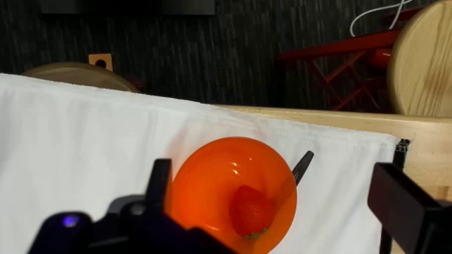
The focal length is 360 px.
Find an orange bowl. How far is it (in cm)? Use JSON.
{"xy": [201, 187], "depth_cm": 35.0}
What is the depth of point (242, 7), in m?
1.393
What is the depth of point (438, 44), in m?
0.766
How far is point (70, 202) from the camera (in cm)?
35.1
